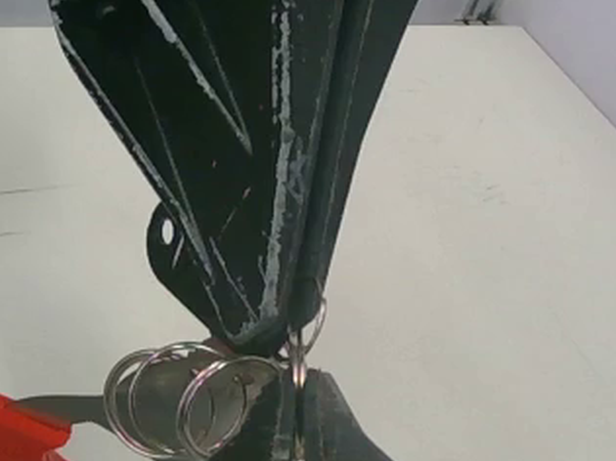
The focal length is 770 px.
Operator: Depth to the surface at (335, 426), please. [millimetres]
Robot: 112
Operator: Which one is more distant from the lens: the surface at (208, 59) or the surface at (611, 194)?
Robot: surface at (611, 194)
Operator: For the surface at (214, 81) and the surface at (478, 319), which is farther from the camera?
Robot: surface at (478, 319)
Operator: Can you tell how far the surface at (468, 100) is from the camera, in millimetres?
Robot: 827
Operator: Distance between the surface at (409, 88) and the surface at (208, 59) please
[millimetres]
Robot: 684
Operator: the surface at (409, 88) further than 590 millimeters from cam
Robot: Yep.
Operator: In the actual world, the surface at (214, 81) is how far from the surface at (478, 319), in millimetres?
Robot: 482
